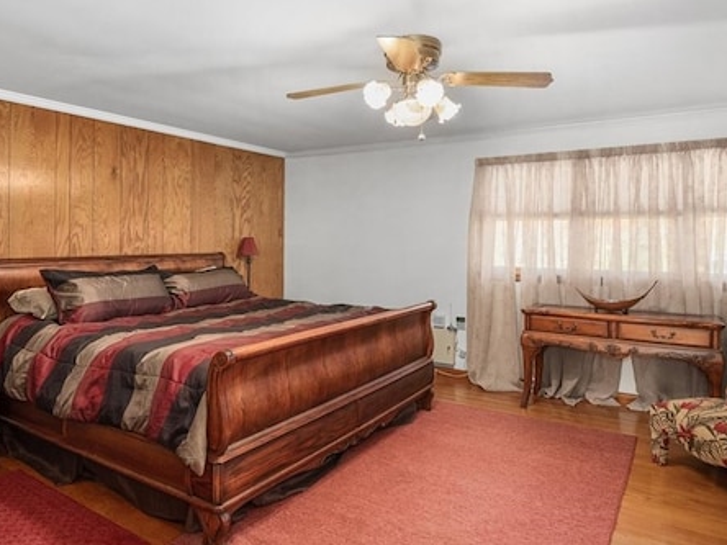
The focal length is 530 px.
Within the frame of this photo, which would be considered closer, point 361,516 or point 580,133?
point 361,516

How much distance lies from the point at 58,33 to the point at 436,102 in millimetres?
1882

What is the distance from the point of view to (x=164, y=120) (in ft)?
14.2

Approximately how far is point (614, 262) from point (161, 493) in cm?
373

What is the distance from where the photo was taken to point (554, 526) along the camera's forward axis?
2572 mm

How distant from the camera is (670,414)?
3.10 metres

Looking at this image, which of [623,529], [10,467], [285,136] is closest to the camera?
[623,529]

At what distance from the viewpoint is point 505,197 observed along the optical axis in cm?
479

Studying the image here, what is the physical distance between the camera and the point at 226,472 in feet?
7.41

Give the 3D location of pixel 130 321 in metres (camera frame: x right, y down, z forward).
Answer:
(-1.52, 0.31, 3.41)

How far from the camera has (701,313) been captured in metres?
4.09

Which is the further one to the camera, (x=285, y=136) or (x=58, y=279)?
(x=285, y=136)

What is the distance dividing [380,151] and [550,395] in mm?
2845

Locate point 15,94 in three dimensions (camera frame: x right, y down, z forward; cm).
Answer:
(-242, -125, 349)

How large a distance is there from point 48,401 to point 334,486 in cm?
157

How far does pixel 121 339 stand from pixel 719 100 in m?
4.23

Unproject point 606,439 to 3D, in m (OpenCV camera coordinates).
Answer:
(1.61, 1.09, 3.63)

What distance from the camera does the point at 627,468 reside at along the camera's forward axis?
10.5 ft

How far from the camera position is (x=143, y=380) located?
2.47m

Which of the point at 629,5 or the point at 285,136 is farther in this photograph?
the point at 285,136

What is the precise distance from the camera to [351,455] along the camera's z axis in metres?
3.26

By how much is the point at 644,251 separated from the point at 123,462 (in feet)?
13.0

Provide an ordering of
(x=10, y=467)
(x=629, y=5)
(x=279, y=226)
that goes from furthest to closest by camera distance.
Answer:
(x=279, y=226) > (x=10, y=467) > (x=629, y=5)
